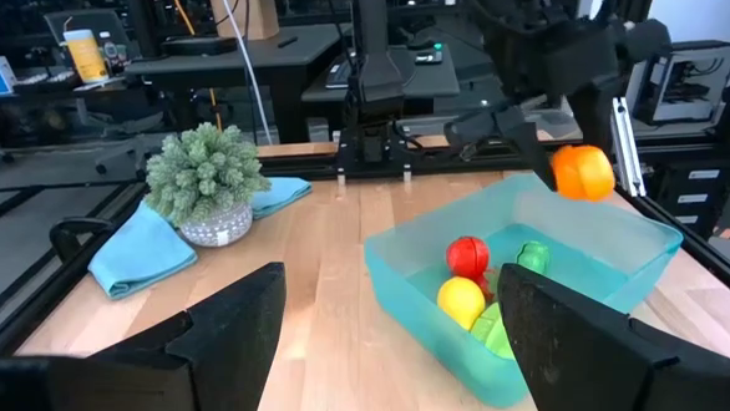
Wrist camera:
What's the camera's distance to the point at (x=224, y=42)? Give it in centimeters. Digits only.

98.3

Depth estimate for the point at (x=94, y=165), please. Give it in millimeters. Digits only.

2892

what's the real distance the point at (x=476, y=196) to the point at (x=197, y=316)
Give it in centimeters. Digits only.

43.4

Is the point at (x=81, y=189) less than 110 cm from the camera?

nope

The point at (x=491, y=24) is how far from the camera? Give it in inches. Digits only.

13.2

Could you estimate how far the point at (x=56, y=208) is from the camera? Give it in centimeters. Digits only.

235.9

